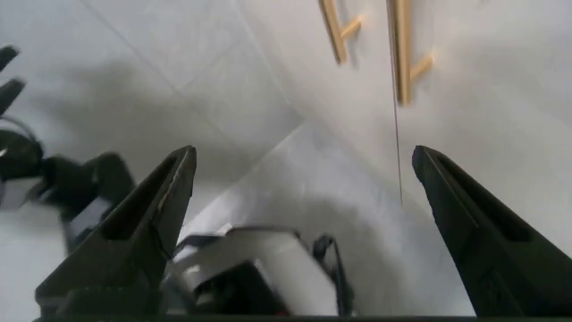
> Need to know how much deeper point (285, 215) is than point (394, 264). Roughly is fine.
8 in
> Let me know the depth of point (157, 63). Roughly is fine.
22 in
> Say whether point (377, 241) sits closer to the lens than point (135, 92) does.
no
